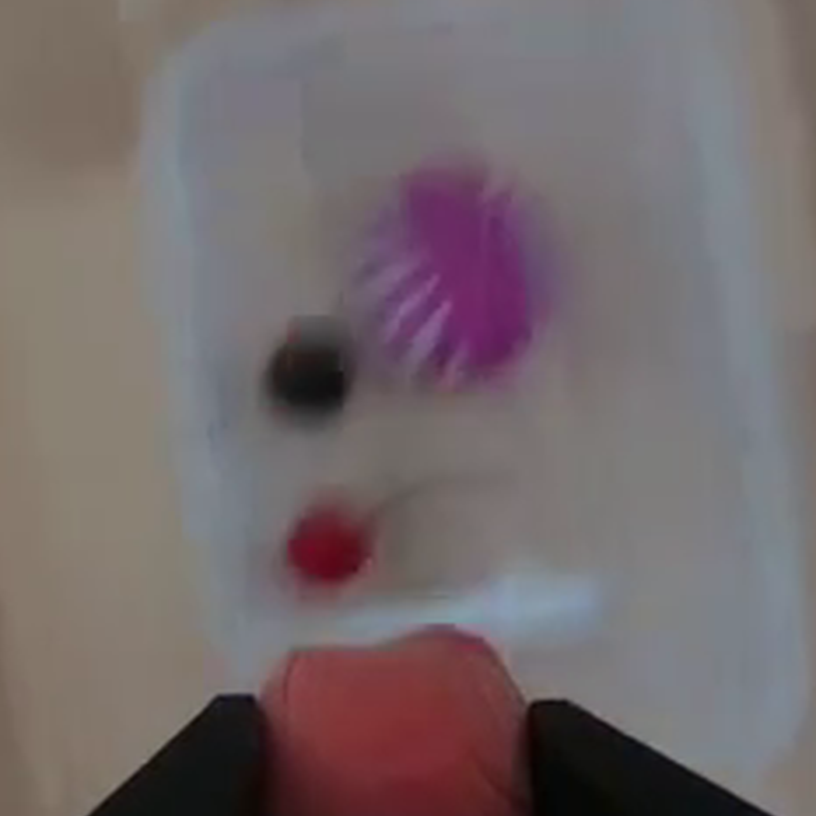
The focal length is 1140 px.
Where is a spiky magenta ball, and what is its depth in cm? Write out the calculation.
Location: (446, 267)
Endpoints: (362, 276), (541, 276)
Size in pixels = 541 − 362 = 179 px
Physical size ≈ 4.4 cm
Distance from the camera = focal length × physical size ÷ size in pixels = 1140 × 4.4 ÷ 179 = 28.0 cm
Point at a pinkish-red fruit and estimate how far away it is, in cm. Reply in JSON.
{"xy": [390, 782], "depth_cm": 9.9}
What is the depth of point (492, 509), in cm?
32.0
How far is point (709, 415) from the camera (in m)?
0.321
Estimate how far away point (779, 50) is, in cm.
32.5
